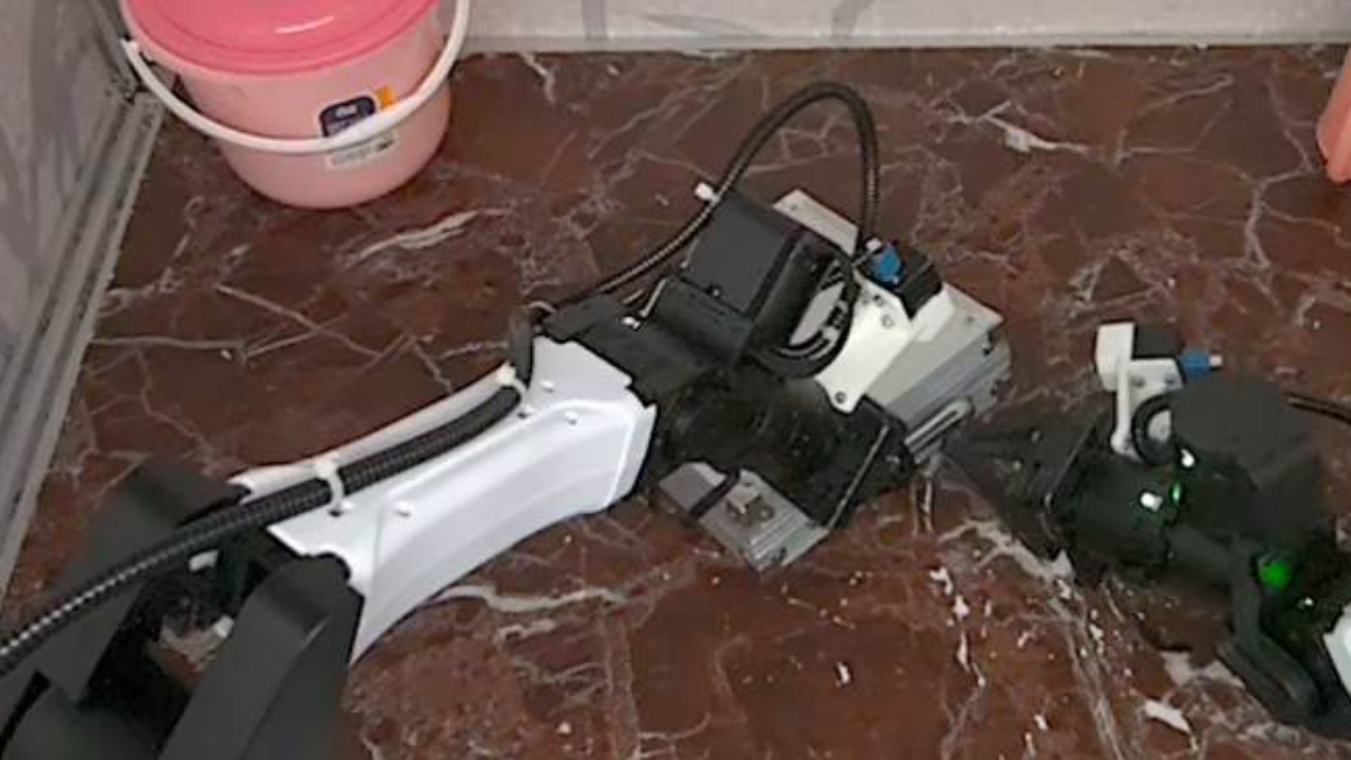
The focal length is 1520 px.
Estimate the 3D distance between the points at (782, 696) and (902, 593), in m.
0.098
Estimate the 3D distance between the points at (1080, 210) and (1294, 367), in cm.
19.2
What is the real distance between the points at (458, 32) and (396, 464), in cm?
58.5
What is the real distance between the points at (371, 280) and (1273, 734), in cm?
66.4
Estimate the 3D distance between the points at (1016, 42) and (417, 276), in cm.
51.8
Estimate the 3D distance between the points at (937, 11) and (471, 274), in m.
0.436
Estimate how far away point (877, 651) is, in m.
0.915
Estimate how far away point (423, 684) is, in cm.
90.5
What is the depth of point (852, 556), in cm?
95.8
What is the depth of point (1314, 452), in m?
0.701
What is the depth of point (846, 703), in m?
0.896
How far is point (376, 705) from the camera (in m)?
0.897
